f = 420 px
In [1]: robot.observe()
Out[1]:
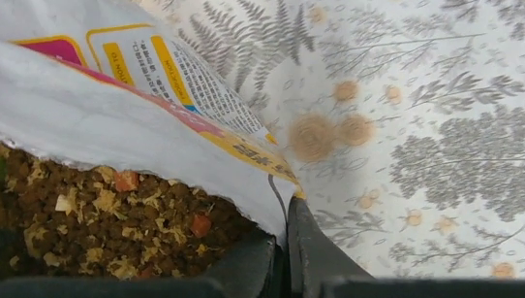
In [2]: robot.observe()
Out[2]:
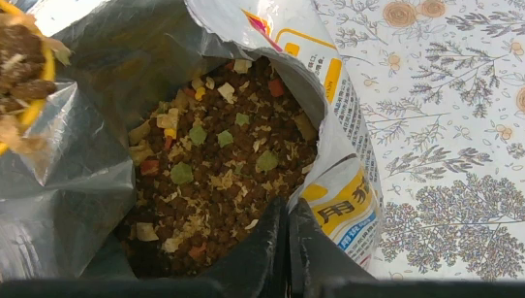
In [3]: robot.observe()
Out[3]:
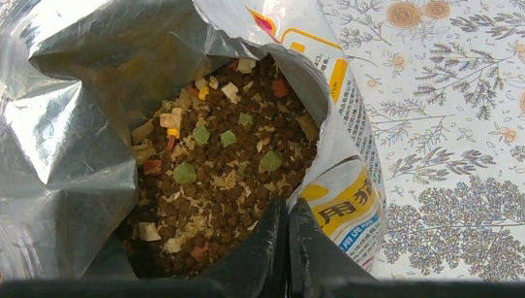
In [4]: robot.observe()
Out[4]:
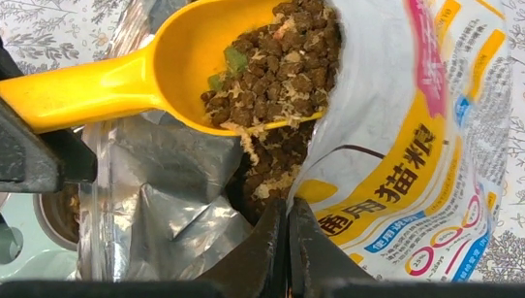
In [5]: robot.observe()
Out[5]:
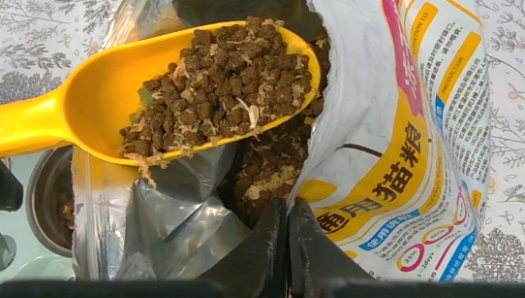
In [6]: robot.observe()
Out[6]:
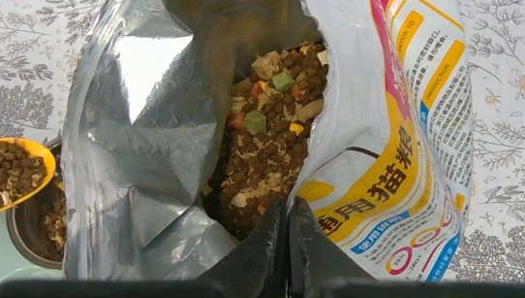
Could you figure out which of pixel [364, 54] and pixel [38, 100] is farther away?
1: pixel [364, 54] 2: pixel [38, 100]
2: pixel [38, 100]
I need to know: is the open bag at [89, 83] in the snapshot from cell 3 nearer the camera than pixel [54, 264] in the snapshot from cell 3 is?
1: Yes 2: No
2: No
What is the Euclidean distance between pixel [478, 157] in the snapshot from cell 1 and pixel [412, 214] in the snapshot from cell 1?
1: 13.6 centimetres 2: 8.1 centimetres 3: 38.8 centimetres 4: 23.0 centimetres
2: 8.1 centimetres
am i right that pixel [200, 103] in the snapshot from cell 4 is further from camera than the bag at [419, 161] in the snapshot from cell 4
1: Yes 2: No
1: Yes
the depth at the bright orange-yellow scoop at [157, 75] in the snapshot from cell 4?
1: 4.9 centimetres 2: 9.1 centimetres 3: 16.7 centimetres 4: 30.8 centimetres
3: 16.7 centimetres
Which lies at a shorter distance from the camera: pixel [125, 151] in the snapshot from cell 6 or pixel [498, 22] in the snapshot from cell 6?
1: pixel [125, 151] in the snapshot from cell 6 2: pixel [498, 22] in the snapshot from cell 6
1: pixel [125, 151] in the snapshot from cell 6
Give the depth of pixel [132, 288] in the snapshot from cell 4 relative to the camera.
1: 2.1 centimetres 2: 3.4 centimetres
2: 3.4 centimetres
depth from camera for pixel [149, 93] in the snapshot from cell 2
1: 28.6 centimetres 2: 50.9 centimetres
1: 28.6 centimetres
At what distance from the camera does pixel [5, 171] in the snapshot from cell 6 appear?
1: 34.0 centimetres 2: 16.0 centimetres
1: 34.0 centimetres
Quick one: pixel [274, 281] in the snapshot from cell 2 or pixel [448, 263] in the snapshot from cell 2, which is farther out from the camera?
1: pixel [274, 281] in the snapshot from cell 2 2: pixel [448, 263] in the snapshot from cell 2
2: pixel [448, 263] in the snapshot from cell 2
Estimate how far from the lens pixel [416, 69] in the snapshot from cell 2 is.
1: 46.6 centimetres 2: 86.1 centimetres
1: 46.6 centimetres
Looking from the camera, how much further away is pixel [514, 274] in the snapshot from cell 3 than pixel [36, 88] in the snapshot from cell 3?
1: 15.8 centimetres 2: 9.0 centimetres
1: 15.8 centimetres
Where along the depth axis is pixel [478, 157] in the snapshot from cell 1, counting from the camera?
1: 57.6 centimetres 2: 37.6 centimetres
2: 37.6 centimetres
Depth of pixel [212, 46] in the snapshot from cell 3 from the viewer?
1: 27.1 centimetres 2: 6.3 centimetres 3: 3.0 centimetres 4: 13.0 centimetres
1: 27.1 centimetres
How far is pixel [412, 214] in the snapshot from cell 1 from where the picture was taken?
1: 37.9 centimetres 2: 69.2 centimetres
1: 37.9 centimetres
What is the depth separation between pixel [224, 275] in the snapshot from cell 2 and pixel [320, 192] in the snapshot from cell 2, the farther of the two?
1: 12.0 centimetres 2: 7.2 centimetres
2: 7.2 centimetres
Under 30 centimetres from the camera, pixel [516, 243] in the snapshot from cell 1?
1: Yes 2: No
2: No
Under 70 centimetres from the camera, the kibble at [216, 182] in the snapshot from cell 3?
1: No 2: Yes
2: Yes
